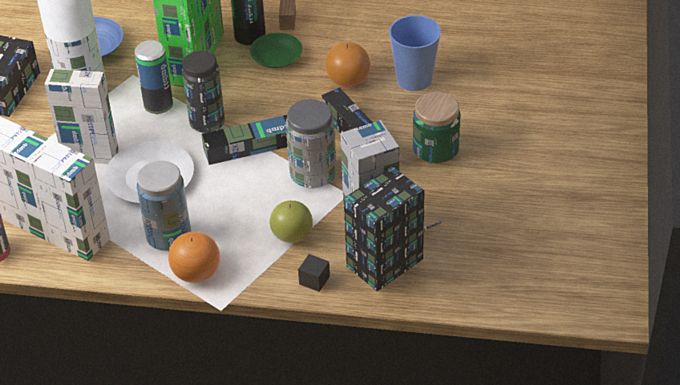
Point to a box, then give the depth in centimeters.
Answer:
[245,139], 245.2 centimeters

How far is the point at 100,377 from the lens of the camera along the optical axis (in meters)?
3.19

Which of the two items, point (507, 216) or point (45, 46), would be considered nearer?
point (507, 216)

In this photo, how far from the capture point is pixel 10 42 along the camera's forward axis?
2.59 meters

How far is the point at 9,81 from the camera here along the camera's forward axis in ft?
8.32

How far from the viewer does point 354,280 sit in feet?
7.45

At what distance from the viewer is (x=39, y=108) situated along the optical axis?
2.58 m

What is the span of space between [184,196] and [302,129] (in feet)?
0.72

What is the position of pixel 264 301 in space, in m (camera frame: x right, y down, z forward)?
(-0.119, 0.172, 2.245)

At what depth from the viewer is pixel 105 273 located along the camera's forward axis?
2.30 meters

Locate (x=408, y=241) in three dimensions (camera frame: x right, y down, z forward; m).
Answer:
(0.107, 0.077, 2.235)

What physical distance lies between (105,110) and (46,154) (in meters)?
0.20

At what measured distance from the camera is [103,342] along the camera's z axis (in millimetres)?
3263

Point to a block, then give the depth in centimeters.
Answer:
(313, 273), 223.6 centimeters

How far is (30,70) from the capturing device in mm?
2607

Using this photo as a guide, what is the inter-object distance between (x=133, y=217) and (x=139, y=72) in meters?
0.28

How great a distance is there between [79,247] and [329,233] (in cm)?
40.5

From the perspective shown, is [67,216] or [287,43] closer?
[67,216]

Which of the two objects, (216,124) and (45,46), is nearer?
(216,124)
